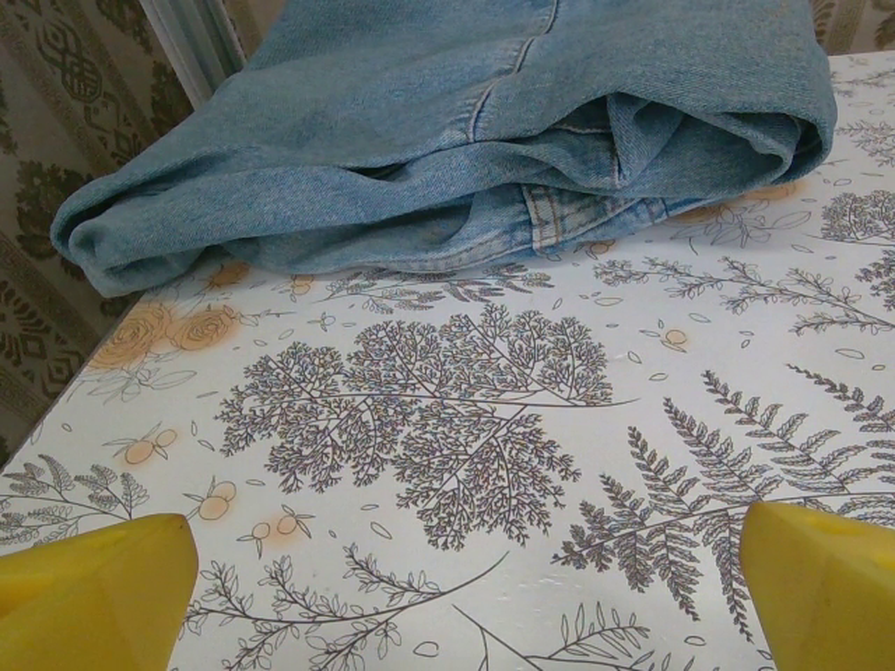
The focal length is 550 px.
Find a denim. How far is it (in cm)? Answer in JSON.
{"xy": [421, 136], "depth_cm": 23.4}
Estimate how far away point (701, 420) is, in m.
0.185
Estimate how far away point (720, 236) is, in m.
0.246
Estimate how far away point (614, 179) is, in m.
0.217
